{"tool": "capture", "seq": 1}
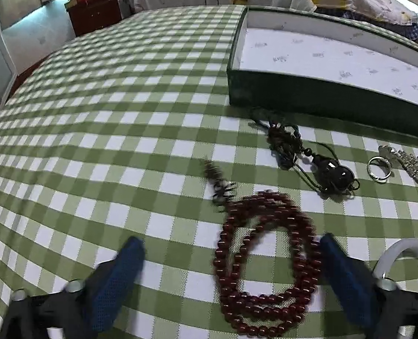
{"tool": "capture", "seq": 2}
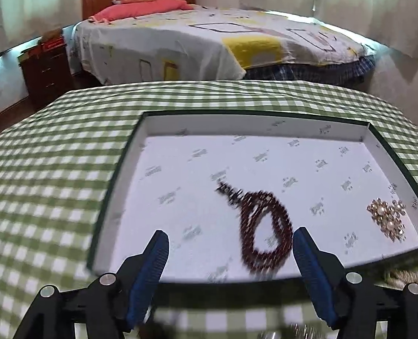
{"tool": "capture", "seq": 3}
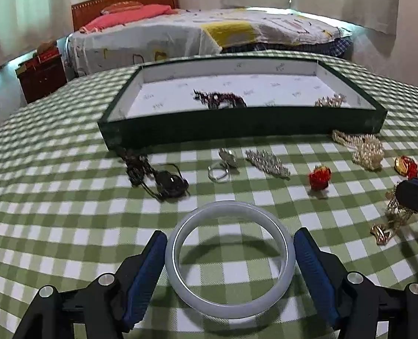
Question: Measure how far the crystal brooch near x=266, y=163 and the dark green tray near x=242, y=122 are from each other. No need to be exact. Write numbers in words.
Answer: five centimetres

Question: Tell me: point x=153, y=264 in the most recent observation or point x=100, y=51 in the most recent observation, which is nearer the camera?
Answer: point x=153, y=264 in the most recent observation

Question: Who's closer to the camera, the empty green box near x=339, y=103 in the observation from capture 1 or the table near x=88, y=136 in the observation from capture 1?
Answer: the empty green box

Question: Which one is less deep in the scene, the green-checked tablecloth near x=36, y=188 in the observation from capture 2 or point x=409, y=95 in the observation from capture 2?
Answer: the green-checked tablecloth near x=36, y=188 in the observation from capture 2

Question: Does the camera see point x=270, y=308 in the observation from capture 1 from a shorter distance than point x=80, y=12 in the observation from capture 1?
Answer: yes

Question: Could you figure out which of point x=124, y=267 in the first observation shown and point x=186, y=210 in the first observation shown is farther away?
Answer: point x=186, y=210 in the first observation shown

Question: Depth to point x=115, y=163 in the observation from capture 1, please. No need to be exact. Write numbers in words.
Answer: sixteen centimetres

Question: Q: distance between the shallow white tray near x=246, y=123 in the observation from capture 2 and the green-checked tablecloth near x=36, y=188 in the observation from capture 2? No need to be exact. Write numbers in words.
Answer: twenty-nine centimetres

